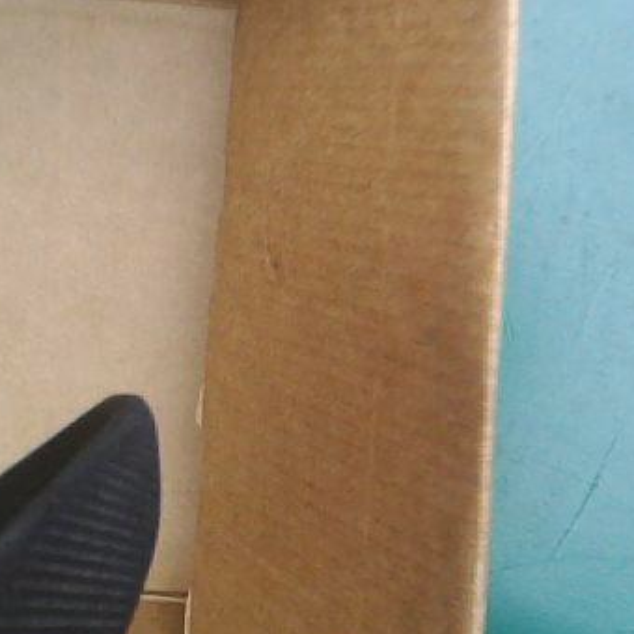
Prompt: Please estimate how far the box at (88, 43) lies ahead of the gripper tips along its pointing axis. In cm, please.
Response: 17.4 cm.

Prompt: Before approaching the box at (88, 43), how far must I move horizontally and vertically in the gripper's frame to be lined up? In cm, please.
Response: The gripper should go 9.9 cm to the left and 2.6 cm up.

